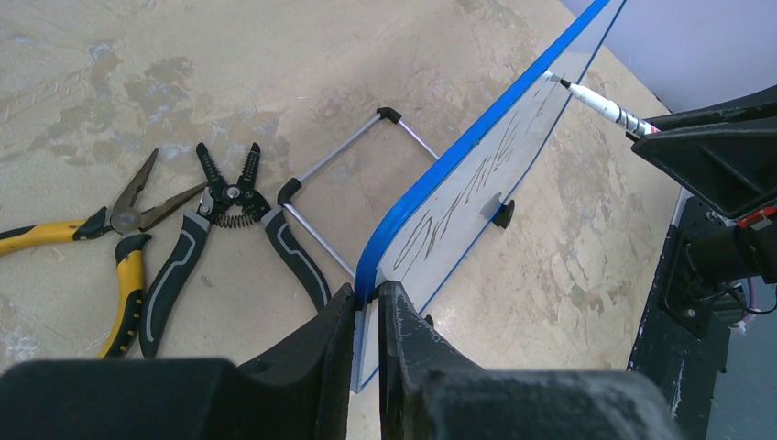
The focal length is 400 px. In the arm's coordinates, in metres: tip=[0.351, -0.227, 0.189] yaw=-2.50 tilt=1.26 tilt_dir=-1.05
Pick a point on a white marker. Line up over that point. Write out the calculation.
White marker: at (635, 128)
Where the gripper would land: (373, 288)
Error right in the image ≈ 0.173 m
Error up in the image ≈ 0.118 m
Image right, in the arm's axes = (cos(yaw), sin(yaw)) = (cos(-2.50), sin(-2.50)) = (-0.801, -0.598)
Image up, in the arm's axes = (-sin(yaw), cos(yaw)) = (0.598, -0.801)
Move = error right × image right + error up × image up = 0.173 × (-0.801, -0.598) + 0.118 × (0.598, -0.801) = (-0.068, -0.198) m
New position = tip + move = (0.351, -0.227) + (-0.068, -0.198) = (0.283, -0.425) m
Length of the move = √((-0.068)² + (-0.198)²) = 0.209 m
Lined up before moving (within 0.02 m)? 0.209 ≥ 0.02, so no
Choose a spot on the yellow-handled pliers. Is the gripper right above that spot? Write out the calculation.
Yellow-handled pliers: at (120, 219)
Where the gripper would land: (373, 288)
Error right in the image ≈ -0.135 m
Error up in the image ≈ 0.072 m
Image right, in the arm's axes = (cos(yaw), sin(yaw)) = (cos(-2.50), sin(-2.50)) = (-0.801, -0.598)
Image up, in the arm's axes = (-sin(yaw), cos(yaw)) = (0.598, -0.801)
Move = error right × image right + error up × image up = -0.135 × (-0.801, -0.598) + 0.072 × (0.598, -0.801) = (0.151, 0.023) m
New position = tip + move = (0.351, -0.227) + (0.151, 0.023) = (0.502, -0.204) m
Length of the move = √(0.151² + 0.023²) = 0.153 m
Lined up (within 0.02 m)? 0.153 ≥ 0.02, so no
